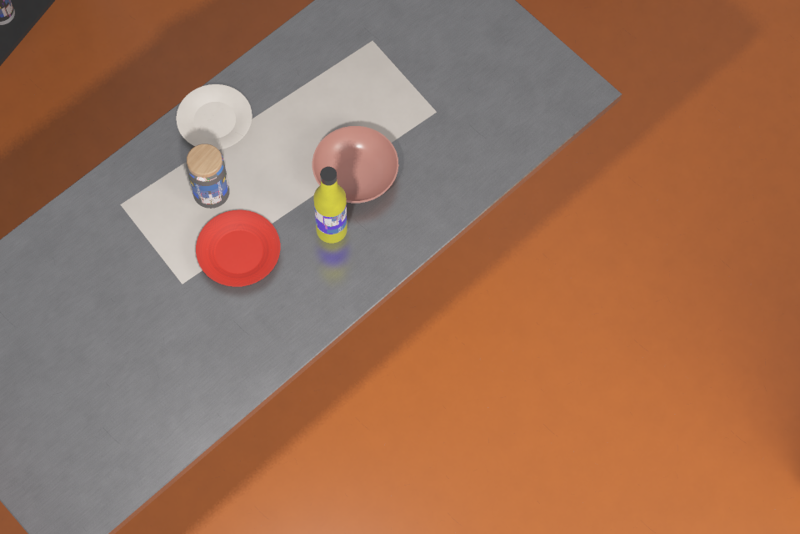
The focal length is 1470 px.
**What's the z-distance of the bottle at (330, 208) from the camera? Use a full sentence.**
The distance from the camera to the bottle at (330, 208) is 2.72 m.

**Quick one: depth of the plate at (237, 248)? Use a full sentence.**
The camera sees the plate at (237, 248) at a depth of 2.84 m.

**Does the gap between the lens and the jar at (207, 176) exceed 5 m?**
No.

